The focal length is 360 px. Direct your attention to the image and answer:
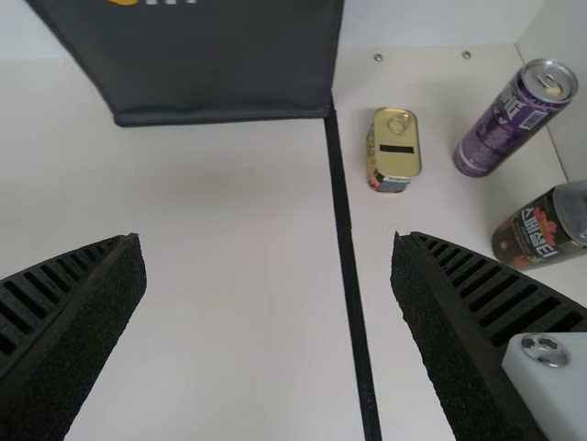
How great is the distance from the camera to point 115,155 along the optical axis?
1.561 feet

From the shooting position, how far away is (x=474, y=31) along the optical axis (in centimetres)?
54.7

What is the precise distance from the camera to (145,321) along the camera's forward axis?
40.0cm

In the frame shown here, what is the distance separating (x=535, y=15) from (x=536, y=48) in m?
0.05

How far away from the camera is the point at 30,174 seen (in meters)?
0.46

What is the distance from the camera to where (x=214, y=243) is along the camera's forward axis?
0.44 metres

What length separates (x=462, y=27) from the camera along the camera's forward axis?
53.8 centimetres

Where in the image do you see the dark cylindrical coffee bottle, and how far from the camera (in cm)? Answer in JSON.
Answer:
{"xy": [537, 231], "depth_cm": 36.3}

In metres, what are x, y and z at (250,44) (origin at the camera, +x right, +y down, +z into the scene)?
(-0.047, -0.189, 0.386)

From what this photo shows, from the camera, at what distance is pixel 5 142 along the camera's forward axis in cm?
47.9

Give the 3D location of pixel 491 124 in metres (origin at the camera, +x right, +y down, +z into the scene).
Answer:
(0.220, -0.107, 0.400)

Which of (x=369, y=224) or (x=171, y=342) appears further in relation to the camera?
(x=369, y=224)

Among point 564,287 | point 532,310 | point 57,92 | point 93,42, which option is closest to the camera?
point 532,310

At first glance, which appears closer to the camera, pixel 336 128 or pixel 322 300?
pixel 322 300

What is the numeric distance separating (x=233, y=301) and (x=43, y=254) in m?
0.24

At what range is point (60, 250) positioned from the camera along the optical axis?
0.43m

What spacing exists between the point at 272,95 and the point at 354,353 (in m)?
0.33

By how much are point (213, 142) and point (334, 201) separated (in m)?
0.18
